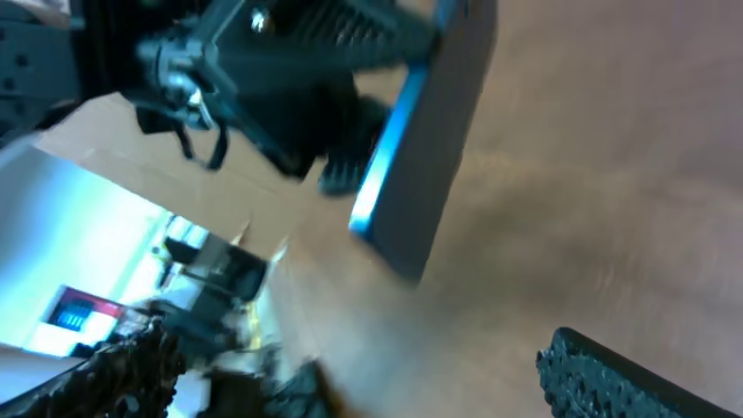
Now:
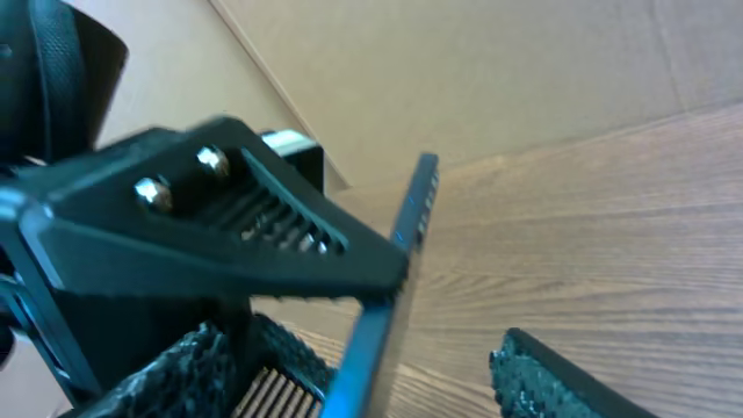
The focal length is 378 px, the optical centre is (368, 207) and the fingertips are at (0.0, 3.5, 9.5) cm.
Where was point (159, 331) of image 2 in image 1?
[302, 113]
